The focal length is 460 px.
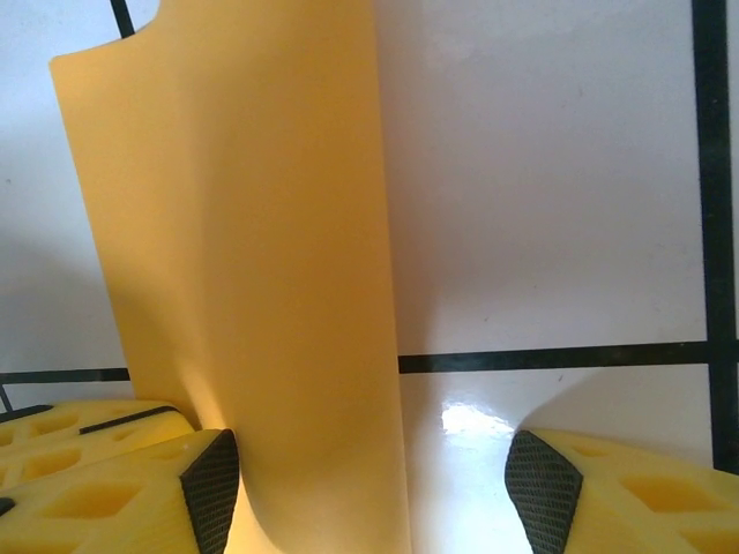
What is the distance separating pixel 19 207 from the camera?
0.122 metres

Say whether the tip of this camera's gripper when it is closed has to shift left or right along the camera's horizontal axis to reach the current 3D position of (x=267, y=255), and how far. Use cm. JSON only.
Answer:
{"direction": "left", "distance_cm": 2.3}

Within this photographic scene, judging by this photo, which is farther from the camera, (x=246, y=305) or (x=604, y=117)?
(x=246, y=305)

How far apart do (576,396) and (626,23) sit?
2.40 inches

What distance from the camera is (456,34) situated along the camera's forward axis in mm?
73

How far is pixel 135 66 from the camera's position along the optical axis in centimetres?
9.5

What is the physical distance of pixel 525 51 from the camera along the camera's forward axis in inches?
2.76

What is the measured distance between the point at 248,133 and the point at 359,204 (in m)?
0.026

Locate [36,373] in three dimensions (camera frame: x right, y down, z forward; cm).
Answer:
(-10.5, 2.9, 14.2)

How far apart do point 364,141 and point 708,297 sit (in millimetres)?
62

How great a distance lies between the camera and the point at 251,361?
0.342 feet

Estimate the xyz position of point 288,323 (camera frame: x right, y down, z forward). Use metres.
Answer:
(-0.017, 0.009, 0.097)

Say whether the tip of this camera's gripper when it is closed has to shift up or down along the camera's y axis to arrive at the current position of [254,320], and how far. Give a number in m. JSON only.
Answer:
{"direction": "up", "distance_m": 0.026}

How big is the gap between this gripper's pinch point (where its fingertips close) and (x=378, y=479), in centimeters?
1.4

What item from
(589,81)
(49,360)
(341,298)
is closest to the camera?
(589,81)

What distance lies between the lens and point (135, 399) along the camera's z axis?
0.129 meters

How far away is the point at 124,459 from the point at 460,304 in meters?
0.065

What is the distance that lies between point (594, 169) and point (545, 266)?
0.017 meters

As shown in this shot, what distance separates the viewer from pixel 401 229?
0.086 m

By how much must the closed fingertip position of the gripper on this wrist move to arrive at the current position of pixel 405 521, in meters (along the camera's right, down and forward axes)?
(0.006, 0.021, 0.012)

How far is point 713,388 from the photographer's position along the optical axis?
2.94 inches

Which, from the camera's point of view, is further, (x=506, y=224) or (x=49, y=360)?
(x=49, y=360)

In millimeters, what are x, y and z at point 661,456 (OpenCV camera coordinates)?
(47, 28, 73)

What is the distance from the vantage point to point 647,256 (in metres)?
0.073

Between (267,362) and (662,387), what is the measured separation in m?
0.077

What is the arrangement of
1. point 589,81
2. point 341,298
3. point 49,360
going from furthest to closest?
point 49,360
point 341,298
point 589,81

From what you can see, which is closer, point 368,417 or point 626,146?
point 626,146
